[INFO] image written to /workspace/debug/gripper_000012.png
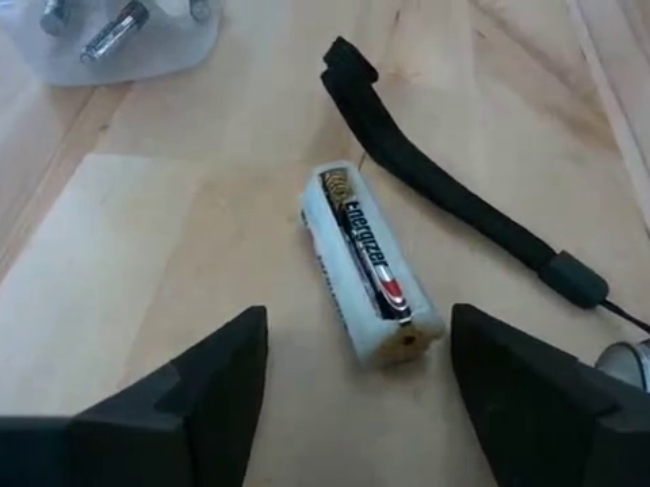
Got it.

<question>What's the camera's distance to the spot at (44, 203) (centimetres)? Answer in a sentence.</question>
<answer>Looking through the camera, the spot at (44, 203) is about 13.8 cm away.</answer>
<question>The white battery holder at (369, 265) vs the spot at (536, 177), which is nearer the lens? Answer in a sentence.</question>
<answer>Looking at the white battery holder at (369, 265) and the spot at (536, 177), the camera sits closer to the white battery holder at (369, 265).</answer>
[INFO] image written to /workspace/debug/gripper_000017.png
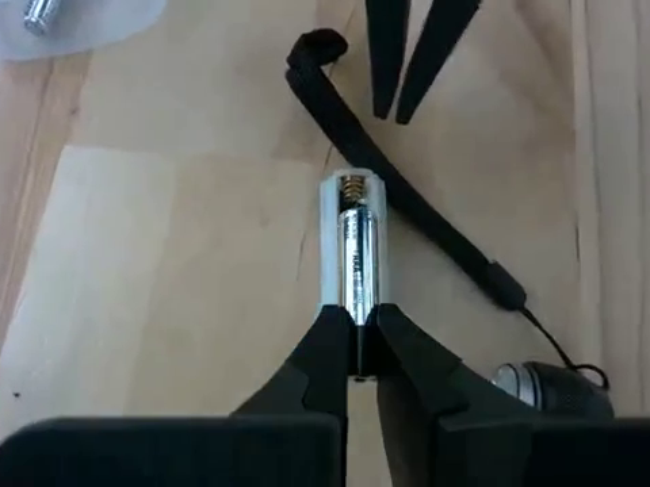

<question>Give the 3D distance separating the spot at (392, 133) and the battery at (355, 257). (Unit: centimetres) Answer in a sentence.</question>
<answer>A straight line from the spot at (392, 133) to the battery at (355, 257) would be 6.0 cm long.</answer>
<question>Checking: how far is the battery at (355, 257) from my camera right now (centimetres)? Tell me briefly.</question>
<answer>The scene depth at the battery at (355, 257) is 12.2 cm.</answer>
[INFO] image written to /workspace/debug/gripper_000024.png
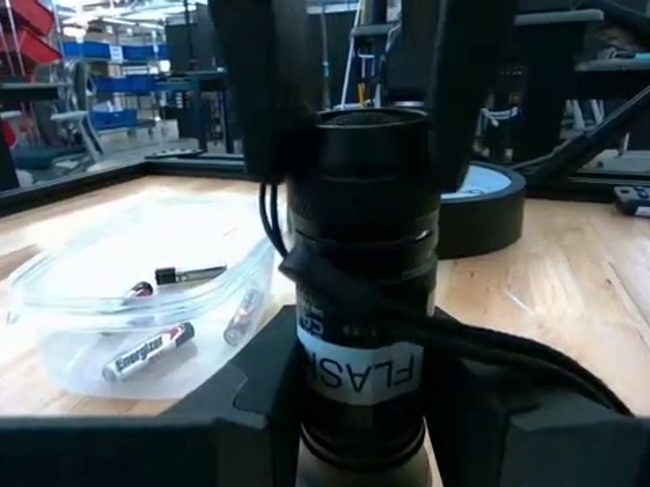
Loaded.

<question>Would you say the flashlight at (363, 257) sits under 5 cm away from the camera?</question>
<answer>no</answer>
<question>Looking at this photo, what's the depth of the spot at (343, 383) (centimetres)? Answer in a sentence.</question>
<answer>In this image, the depth of the spot at (343, 383) is roughly 7.9 cm.</answer>
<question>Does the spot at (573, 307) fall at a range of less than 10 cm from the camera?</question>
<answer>no</answer>
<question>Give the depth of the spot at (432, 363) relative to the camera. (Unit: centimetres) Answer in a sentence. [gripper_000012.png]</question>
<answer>Measured from the camera, the spot at (432, 363) is 10.8 cm away.</answer>
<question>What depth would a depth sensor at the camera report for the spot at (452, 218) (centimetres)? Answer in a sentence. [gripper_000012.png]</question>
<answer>From the lens, the spot at (452, 218) is about 13.5 cm away.</answer>
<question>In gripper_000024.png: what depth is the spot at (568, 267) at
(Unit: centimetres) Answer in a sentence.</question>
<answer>The camera is separated from the spot at (568, 267) by 27.6 cm.</answer>
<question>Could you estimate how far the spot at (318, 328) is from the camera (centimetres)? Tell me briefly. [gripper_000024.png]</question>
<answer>The depth of the spot at (318, 328) is 7.9 cm.</answer>
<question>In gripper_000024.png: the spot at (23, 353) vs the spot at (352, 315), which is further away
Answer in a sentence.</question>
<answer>Depth comparison of the spot at (23, 353) and the spot at (352, 315): the farther is the spot at (23, 353).</answer>
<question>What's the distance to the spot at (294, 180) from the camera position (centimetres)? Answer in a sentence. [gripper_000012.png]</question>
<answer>The picture puts the spot at (294, 180) at a depth of 14.4 cm.</answer>
